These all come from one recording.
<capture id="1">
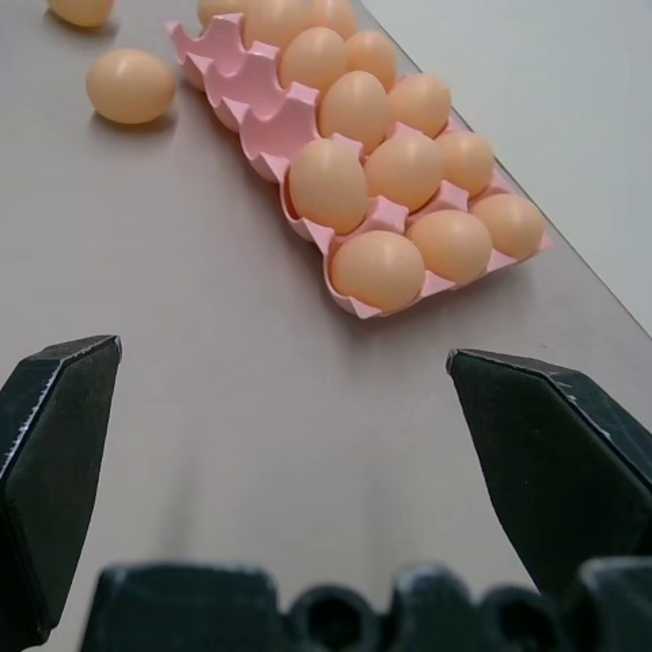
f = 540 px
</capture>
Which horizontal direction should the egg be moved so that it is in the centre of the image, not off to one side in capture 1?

Right

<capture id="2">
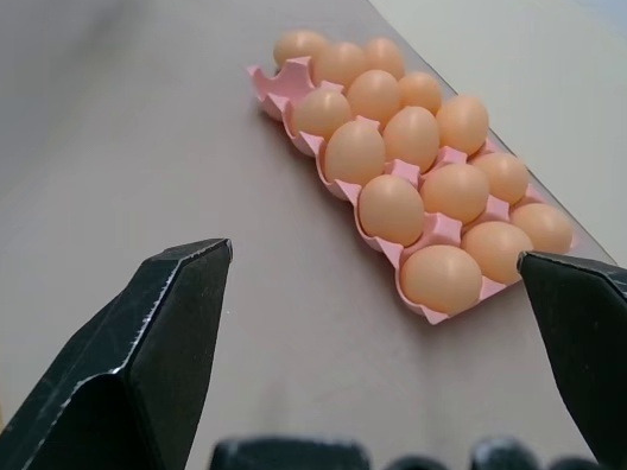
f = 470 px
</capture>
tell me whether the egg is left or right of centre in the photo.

Right

